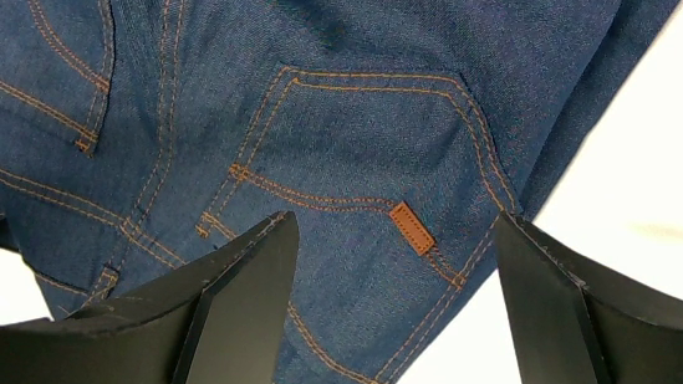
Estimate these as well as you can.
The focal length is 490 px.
How far left or right of the fingertips is the denim? Use cm. Reply in plain English.
3.2 centimetres to the left or so.
How far is the back pocket near <56, 26> from the end of the gripper fingers? Use cm. Reply in plain English.
I estimate 27.7 centimetres.
What forward advance puts the fingertips level with the denim? Use cm. Reply in plain English.
12.4 centimetres along the approach axis.
